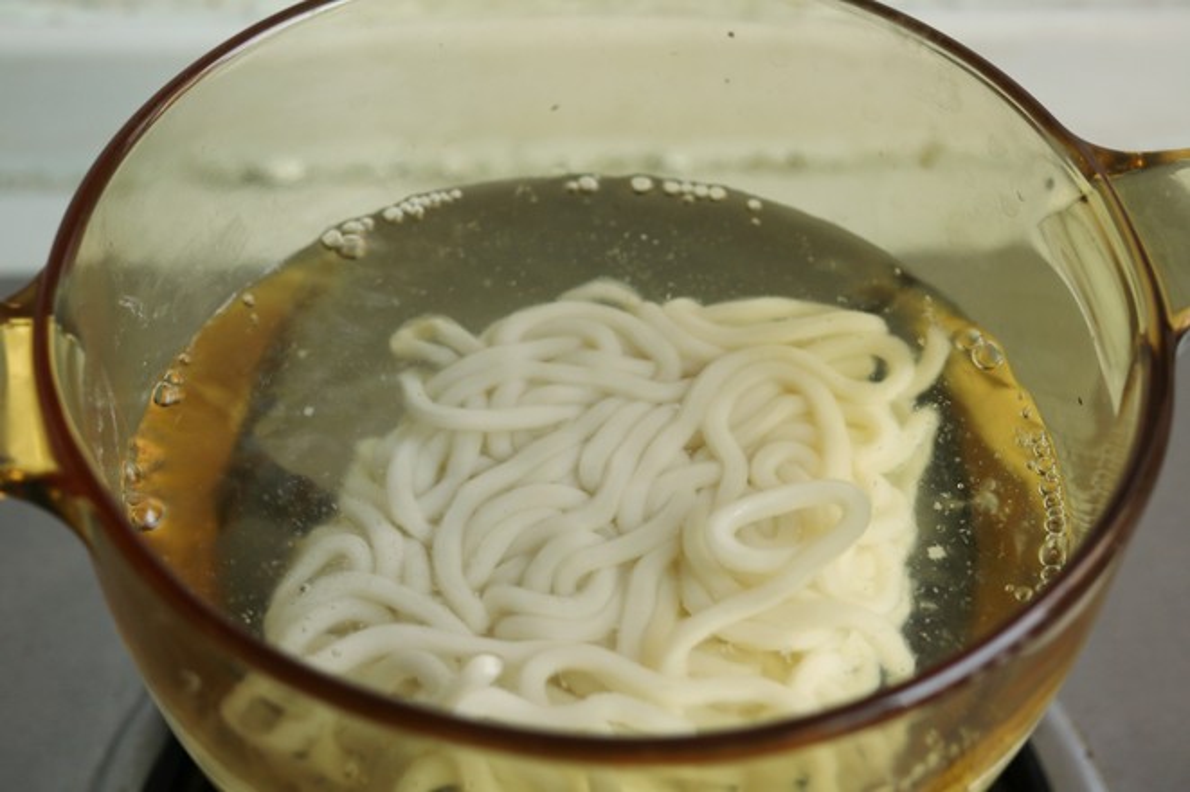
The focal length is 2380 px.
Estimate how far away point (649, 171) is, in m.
0.525
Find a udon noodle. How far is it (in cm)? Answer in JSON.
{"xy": [627, 513], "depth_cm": 43.1}
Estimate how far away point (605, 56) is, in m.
0.514
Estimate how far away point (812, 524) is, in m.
0.430
